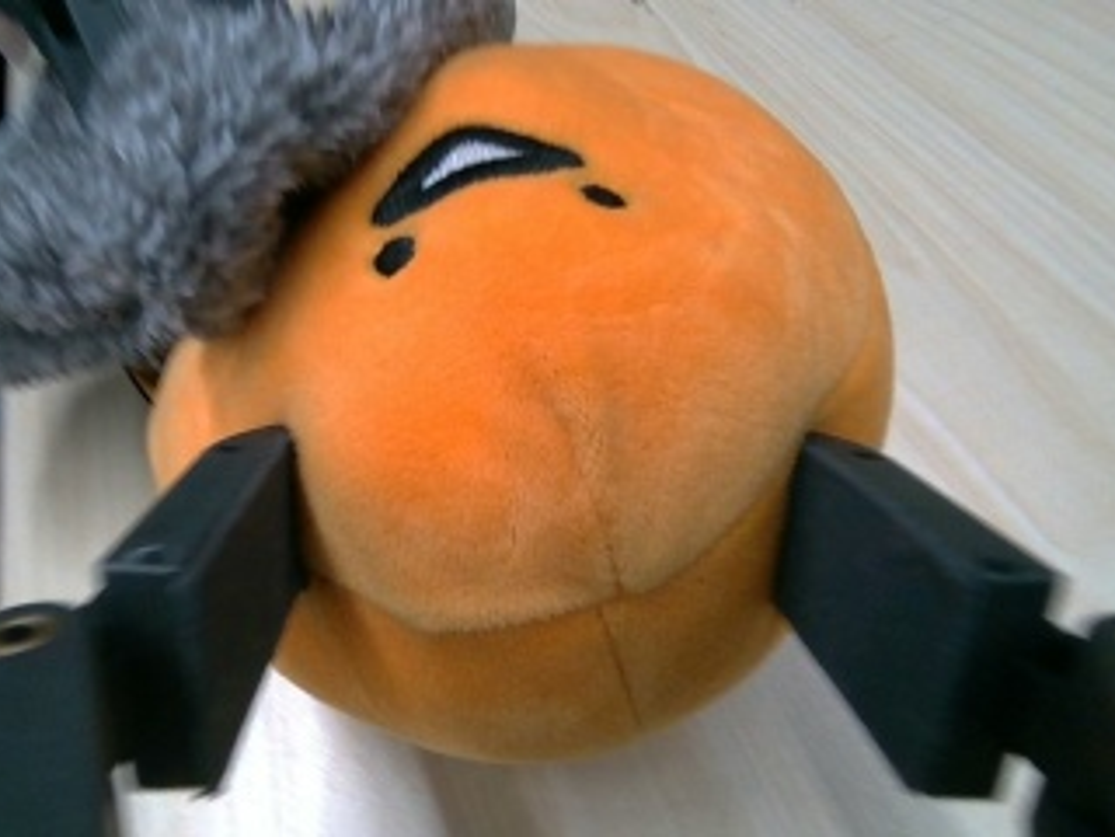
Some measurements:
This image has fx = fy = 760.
Tell me the width of the orange pumpkin in the real world.
=> 97mm
Guess how far the orange pumpkin is from the lens.
=> 81mm
